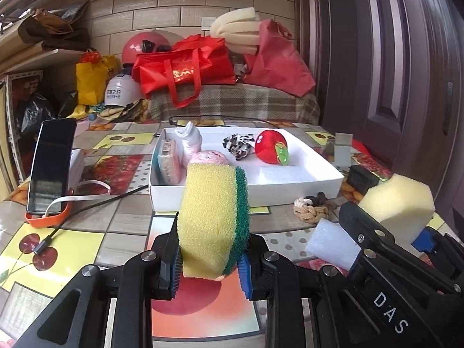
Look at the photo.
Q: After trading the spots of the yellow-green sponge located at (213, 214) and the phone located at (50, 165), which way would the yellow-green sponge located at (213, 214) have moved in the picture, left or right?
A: left
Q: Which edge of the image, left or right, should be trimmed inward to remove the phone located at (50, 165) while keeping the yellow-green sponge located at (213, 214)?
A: left
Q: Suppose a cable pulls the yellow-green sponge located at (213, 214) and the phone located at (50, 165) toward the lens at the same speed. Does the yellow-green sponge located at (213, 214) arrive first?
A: yes
